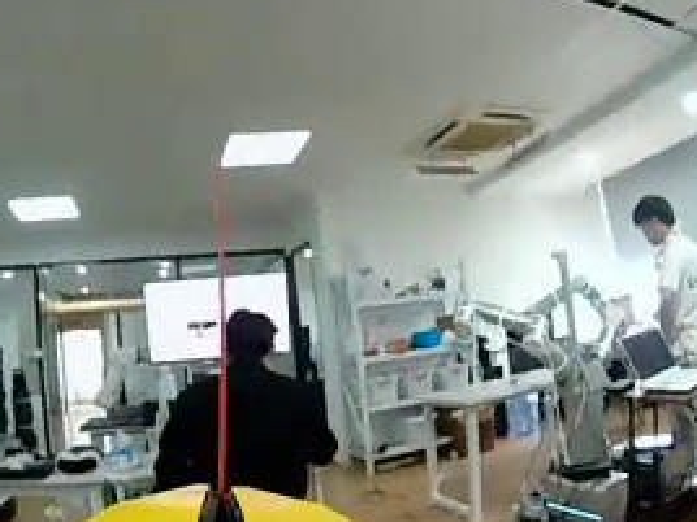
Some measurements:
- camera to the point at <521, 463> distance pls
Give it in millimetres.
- Roughly 3917 mm.
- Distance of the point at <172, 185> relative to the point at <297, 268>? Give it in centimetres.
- Roughly 204.4 cm.
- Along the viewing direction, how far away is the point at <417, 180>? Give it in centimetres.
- Roughly 522.8 cm.
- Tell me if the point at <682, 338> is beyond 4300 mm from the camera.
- No.
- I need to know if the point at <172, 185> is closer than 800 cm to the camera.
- Yes.
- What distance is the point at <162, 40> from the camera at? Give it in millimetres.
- Roughly 2362 mm.
